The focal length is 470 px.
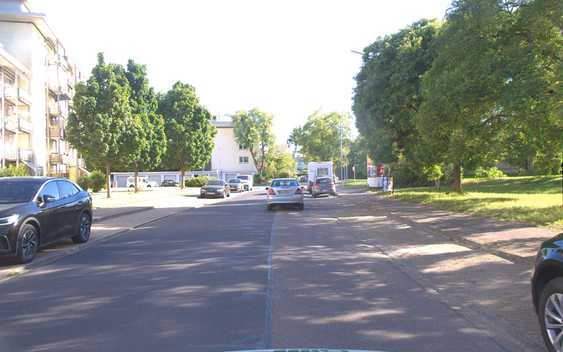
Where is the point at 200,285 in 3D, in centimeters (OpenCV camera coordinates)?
(-123, 153, 679)

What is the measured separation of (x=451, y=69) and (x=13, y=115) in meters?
44.3

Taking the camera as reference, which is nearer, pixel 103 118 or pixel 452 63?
pixel 452 63

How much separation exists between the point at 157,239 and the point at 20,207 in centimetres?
397

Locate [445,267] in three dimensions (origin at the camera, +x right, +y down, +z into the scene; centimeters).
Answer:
(273, 153, 809)

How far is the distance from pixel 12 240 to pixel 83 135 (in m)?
24.9

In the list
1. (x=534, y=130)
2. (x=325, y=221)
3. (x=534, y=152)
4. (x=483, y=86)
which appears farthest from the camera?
(x=325, y=221)

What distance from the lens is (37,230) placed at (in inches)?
379

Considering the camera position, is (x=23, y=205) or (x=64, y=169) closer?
(x=23, y=205)

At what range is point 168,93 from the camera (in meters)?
53.1

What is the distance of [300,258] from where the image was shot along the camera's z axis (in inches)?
356

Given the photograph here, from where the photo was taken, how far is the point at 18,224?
8852 mm

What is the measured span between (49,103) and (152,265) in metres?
57.2

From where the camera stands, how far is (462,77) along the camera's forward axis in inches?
603

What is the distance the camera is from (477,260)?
851 cm

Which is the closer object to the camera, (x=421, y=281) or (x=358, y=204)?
(x=421, y=281)

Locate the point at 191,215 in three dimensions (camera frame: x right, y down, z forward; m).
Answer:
(-4.09, 1.77, 20.55)

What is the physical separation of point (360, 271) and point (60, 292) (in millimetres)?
4585

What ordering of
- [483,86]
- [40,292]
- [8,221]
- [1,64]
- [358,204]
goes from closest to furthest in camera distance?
[40,292]
[8,221]
[483,86]
[358,204]
[1,64]

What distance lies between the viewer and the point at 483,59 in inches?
606

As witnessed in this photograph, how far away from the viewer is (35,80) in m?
49.9

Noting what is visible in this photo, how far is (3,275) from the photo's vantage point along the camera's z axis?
8.26m

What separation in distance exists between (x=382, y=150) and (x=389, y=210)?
483cm
